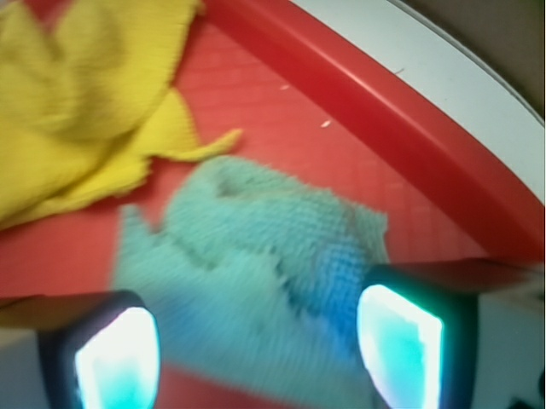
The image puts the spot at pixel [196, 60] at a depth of 12.9cm.
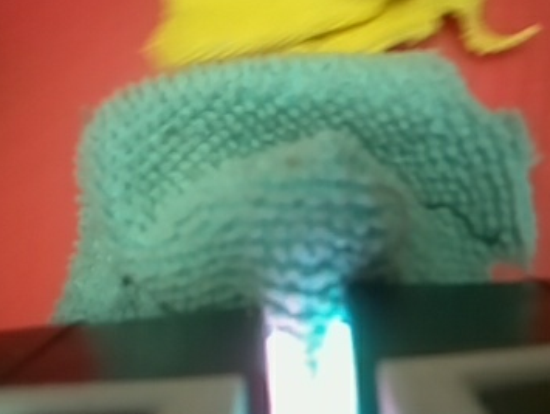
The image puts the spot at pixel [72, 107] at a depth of 16.5cm.
